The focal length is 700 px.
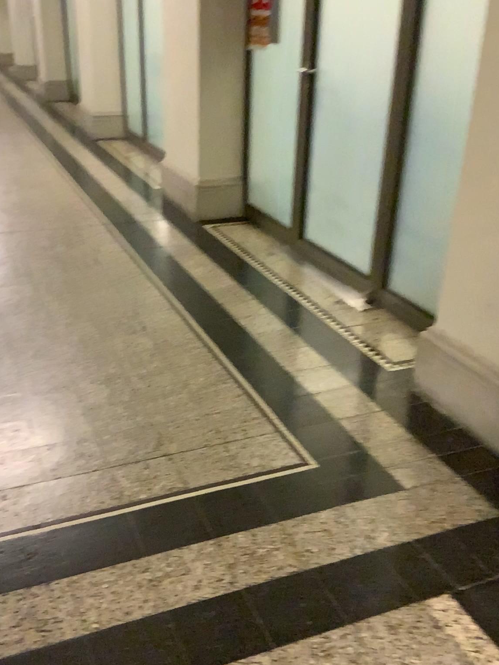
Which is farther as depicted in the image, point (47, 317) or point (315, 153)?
point (315, 153)

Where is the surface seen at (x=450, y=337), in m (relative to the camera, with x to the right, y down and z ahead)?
(0.74, 0.02, 2.57)

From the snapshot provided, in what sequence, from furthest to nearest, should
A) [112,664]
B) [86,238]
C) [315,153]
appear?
[86,238]
[315,153]
[112,664]

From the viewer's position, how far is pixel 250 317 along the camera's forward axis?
11.0 feet

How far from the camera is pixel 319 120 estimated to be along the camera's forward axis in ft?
13.3

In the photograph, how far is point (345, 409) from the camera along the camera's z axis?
2606 millimetres

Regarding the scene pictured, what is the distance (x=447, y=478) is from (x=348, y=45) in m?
2.35

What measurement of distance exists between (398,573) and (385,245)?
200 centimetres

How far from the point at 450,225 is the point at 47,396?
1.61 meters

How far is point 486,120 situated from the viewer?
221cm

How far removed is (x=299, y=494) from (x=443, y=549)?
0.45 metres

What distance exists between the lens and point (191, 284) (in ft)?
12.4

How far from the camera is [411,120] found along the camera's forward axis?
3246 mm

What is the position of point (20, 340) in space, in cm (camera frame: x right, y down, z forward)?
(-102, 4, 308)

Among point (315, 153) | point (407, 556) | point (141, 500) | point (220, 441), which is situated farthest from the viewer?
point (315, 153)

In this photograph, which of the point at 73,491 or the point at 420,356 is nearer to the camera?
the point at 73,491

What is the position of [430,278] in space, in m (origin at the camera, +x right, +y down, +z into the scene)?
(0.82, -0.24, 3.16)

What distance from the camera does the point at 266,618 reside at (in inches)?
66.3

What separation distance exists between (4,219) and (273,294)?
2.29 meters

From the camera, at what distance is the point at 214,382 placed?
277 cm

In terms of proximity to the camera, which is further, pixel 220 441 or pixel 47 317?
pixel 47 317

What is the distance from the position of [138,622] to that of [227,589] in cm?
24

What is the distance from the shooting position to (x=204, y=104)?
4.72 meters
